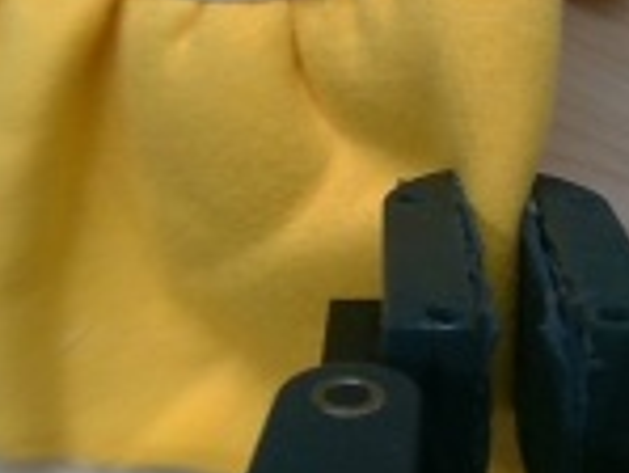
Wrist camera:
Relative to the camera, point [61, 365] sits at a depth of 13.2 centimetres.
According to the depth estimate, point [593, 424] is 7.3 centimetres from the camera.
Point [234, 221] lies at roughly 11.0 centimetres from the camera.
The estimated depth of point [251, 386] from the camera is 12.5 centimetres.
